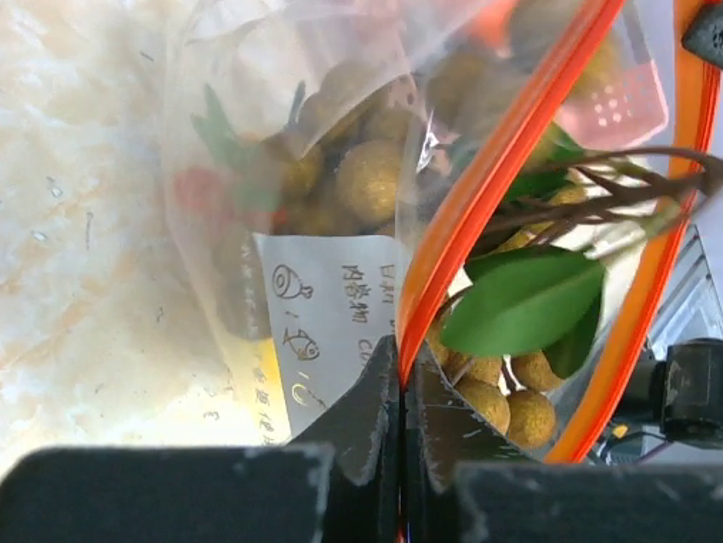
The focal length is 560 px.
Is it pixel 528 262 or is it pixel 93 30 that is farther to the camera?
pixel 93 30

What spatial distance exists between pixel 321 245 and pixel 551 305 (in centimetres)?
6.5

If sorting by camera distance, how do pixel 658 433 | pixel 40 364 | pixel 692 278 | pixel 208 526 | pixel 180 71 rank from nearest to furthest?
pixel 208 526
pixel 40 364
pixel 180 71
pixel 658 433
pixel 692 278

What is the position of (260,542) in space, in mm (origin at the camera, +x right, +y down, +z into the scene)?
(-6, 15, 31)

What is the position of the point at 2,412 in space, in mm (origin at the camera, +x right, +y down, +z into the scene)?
(-165, 65, 266)

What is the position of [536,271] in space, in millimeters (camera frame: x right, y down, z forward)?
(47, 0, 147)

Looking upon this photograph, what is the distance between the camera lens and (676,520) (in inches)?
1.19

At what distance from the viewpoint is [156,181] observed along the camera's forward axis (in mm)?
317

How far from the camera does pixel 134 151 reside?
312mm

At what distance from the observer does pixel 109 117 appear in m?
0.306

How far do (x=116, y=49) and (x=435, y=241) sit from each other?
0.264 m

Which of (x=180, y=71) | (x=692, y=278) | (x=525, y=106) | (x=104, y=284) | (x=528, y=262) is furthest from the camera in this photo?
(x=692, y=278)

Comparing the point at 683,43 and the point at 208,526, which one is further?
the point at 683,43

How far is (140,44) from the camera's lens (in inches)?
12.59

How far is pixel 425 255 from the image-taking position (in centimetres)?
12.8

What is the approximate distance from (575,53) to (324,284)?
8.5cm

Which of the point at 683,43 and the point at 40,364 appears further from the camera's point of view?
the point at 40,364

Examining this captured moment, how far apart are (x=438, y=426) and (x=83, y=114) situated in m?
0.283

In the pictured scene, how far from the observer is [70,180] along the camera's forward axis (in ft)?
0.959

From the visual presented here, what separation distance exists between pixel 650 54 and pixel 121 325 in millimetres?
502

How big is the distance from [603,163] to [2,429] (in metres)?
0.279

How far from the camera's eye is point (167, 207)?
31.5 cm

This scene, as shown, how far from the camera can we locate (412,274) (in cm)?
12.9
